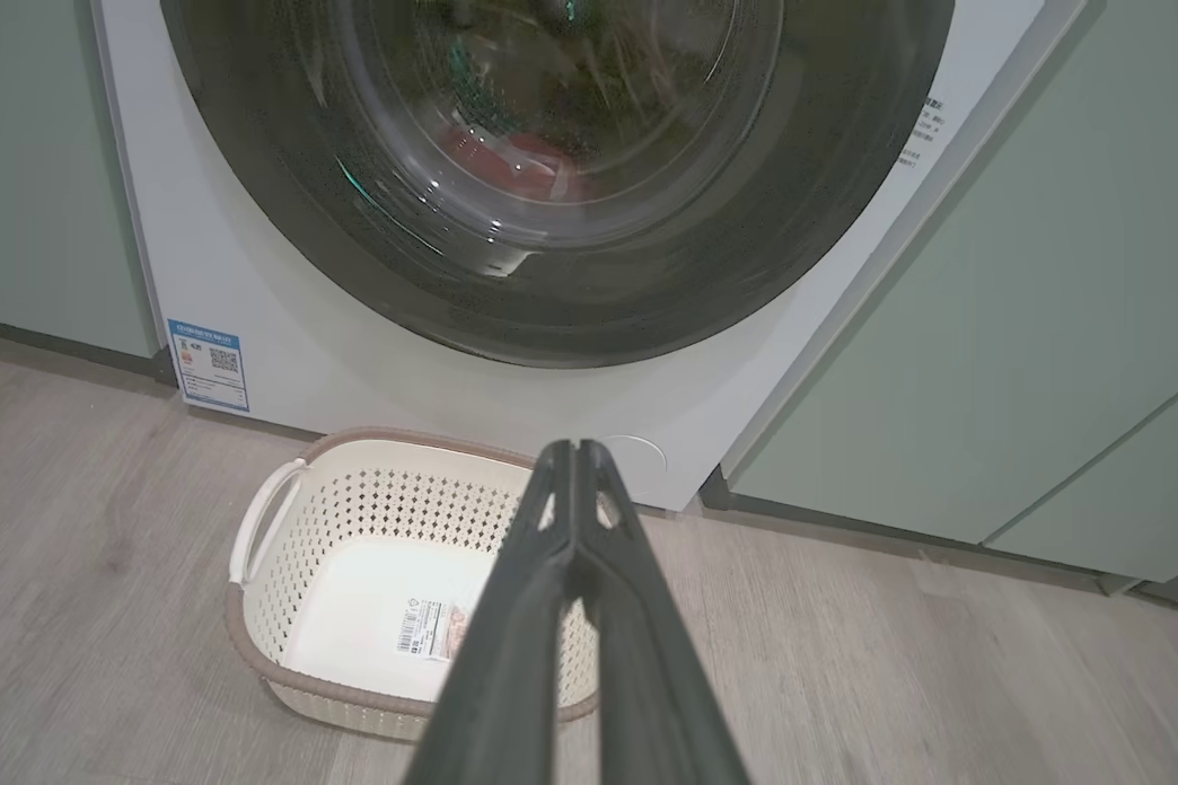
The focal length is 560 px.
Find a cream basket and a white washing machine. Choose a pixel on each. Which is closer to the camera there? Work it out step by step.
Cream basket: pixel (375, 522), depth ≈ 56.9 cm
White washing machine: pixel (530, 218), depth ≈ 47.9 cm
Comparison: 47.9 < 56.9
Closer: white washing machine
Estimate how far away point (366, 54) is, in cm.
38.7
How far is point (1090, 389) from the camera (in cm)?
57.4
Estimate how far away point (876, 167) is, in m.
0.380
